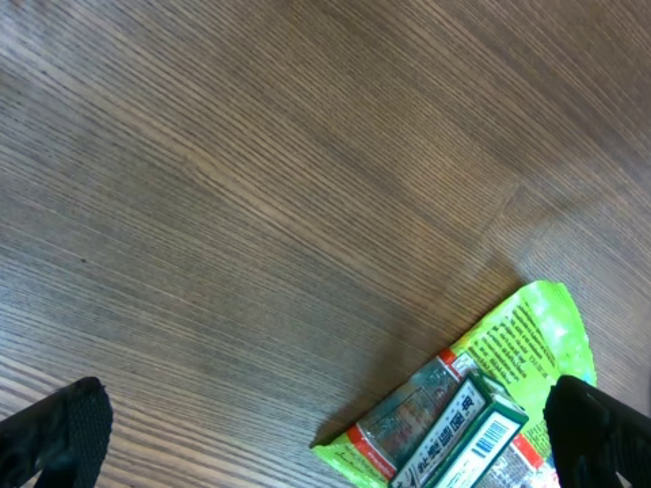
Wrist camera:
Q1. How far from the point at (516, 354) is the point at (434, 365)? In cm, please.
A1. The point at (434, 365) and the point at (516, 354) sit about 4.9 cm from each other.

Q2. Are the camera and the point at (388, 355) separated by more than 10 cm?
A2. yes

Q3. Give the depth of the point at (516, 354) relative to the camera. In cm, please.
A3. The point at (516, 354) has a depth from the camera of 26.6 cm.

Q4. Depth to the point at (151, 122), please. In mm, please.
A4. The distance between the lens and the point at (151, 122) is 201 mm.

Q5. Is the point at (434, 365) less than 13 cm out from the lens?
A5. no

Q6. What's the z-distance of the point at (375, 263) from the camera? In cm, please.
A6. Along the camera's viewing axis, the point at (375, 263) is 25.0 cm out.

